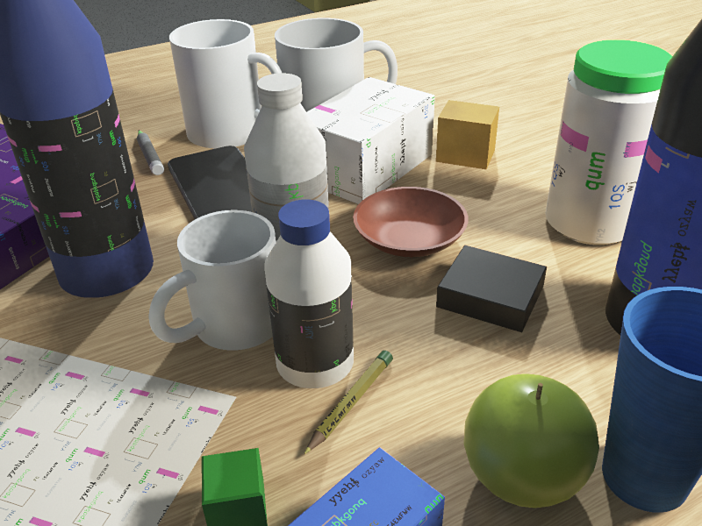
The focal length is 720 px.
Which would the camera see as farther away: the jar at <603, 138> or the cup at <657, 401>? Return JSON.
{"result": "jar"}

What depth does the camera see pixel <103, 435> at in cm? Return JSON.
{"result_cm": 45.1}

Verify: the box at <491, 287> has smaller depth from the camera than the bottle at <310, 298>. Return JSON.
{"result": false}

Say how far the bottle at <310, 298> is from pixel <348, 280>. Answer in cm. Return JSON.
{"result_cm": 2.9}

Distance of pixel <219, 53> from the lens in cm? Return JSON.
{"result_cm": 68.8}

